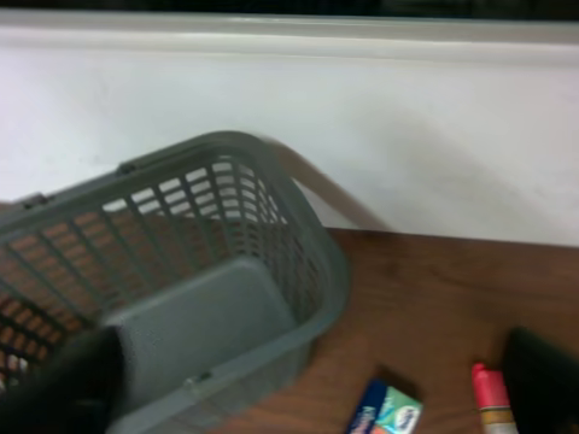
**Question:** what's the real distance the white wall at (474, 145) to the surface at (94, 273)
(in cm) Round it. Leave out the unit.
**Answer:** 57

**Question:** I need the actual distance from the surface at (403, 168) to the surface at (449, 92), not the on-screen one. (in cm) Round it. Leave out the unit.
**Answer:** 14

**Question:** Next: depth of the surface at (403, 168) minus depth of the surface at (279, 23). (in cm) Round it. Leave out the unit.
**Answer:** 11

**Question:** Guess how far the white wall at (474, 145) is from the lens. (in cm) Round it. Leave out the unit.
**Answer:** 55

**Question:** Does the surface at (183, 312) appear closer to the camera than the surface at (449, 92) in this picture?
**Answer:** no

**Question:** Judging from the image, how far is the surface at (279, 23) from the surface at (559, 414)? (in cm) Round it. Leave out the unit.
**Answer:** 51

